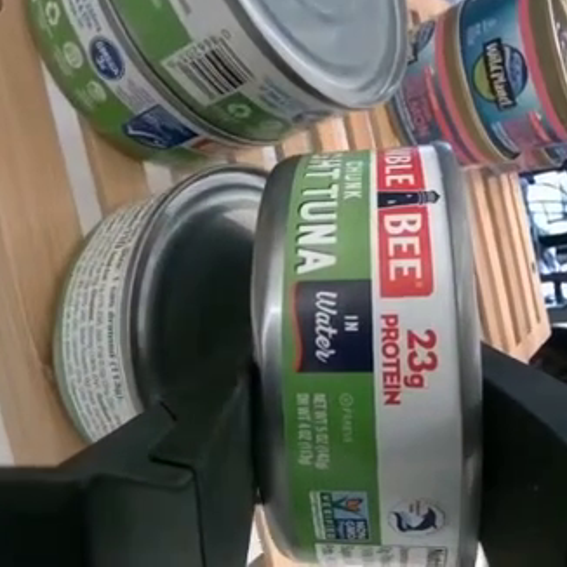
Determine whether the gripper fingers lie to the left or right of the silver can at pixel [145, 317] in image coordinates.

right

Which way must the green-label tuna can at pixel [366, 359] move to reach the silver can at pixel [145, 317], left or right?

left

